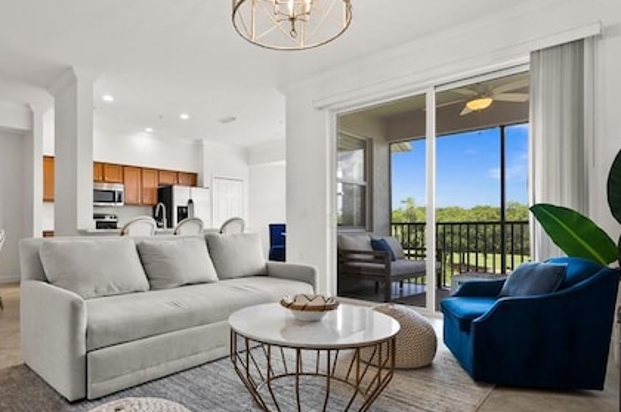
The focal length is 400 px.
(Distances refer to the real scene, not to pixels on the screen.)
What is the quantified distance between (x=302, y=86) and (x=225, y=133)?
10.1ft

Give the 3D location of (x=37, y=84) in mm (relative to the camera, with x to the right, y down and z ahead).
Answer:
(-3479, -1542, 4735)

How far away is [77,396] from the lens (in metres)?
1.88

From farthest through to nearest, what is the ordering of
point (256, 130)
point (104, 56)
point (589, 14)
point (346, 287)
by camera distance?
1. point (256, 130)
2. point (346, 287)
3. point (104, 56)
4. point (589, 14)

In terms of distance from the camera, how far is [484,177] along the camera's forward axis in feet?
17.1

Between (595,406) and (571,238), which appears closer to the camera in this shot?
(595,406)

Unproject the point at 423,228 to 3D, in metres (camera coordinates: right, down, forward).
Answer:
(1.24, 0.27, 4.73)

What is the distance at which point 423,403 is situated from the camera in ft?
6.96

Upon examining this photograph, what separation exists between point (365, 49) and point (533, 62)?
1495 mm

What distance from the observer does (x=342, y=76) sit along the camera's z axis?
4692mm

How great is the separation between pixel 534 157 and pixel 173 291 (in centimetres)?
304

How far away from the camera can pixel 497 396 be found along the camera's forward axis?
2268mm

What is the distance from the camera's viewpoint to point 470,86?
13.8 ft

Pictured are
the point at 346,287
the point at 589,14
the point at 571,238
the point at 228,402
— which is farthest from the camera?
the point at 346,287

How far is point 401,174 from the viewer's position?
4.71 meters

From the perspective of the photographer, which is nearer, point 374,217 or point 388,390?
point 388,390

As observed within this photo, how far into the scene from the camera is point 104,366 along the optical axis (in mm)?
1958

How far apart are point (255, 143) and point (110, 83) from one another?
13.5 ft

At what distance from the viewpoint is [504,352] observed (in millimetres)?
2369

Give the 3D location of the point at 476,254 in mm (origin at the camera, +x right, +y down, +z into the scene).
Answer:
(2098, 649, 5455)

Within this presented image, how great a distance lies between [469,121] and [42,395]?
16.2ft

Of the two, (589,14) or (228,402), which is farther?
(589,14)

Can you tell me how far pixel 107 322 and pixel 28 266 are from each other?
87 cm
